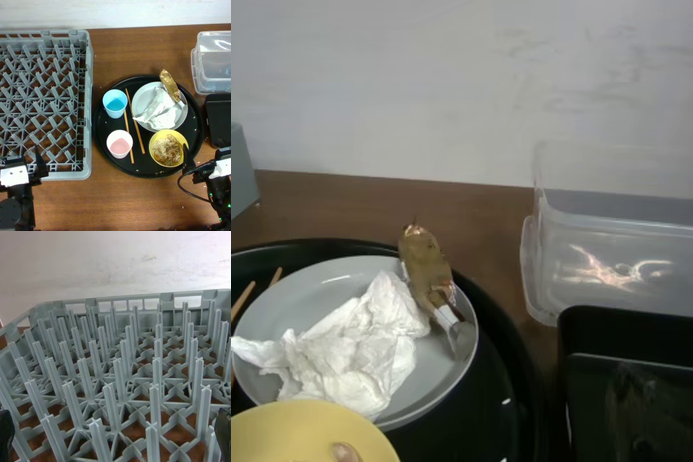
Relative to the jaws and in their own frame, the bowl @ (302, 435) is 0.060 metres to the left, 0.132 metres down and 0.092 metres forward.
